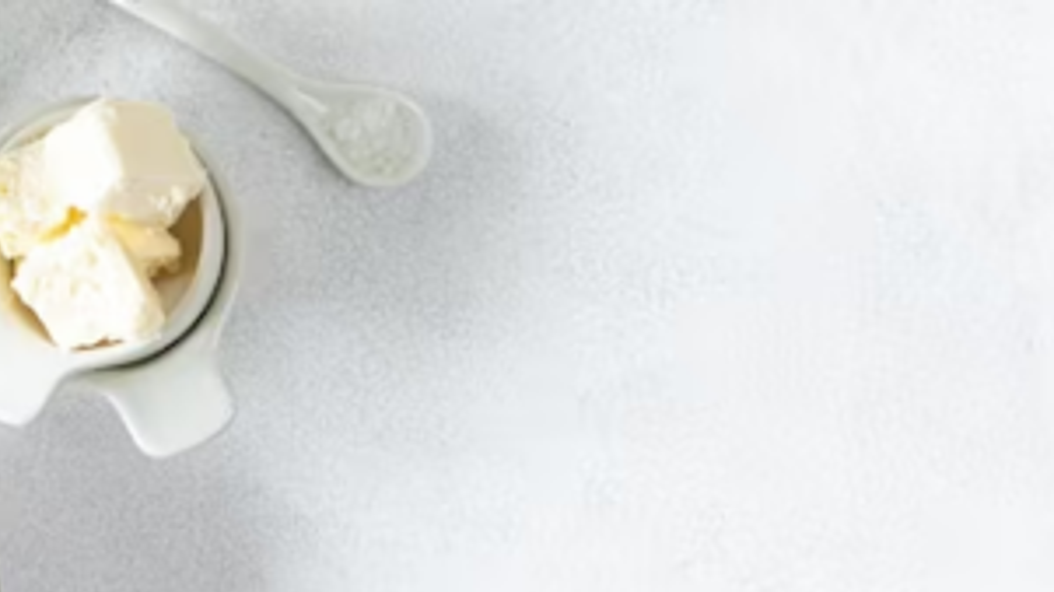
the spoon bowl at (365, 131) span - 0.05 m
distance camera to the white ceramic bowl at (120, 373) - 1.19 m
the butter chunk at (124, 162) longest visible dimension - 0.05 m
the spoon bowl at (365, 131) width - 0.03 m
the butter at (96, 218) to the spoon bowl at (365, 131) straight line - 0.13 m
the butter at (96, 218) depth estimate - 1.16 m
